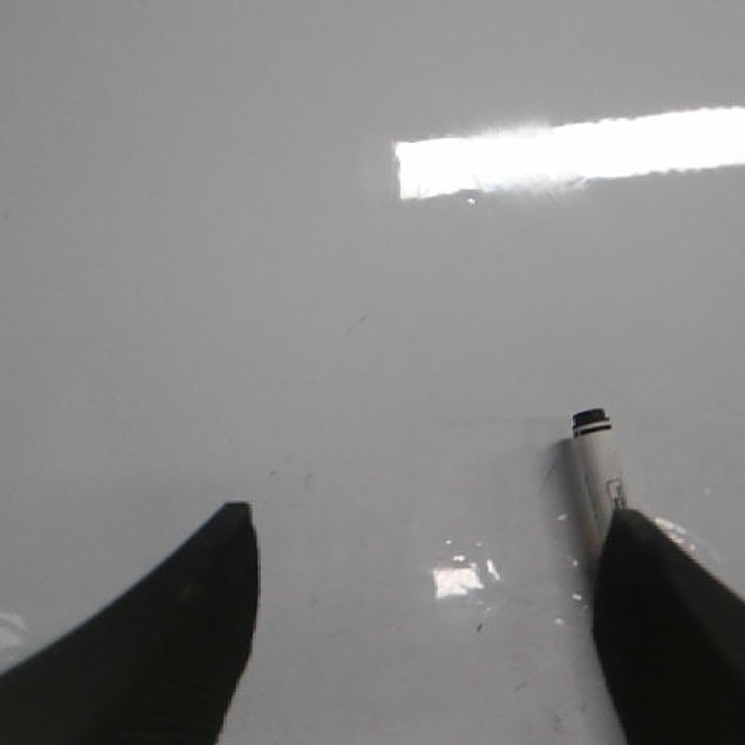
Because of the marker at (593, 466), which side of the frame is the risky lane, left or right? Right.
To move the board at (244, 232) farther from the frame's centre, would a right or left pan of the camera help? Right.
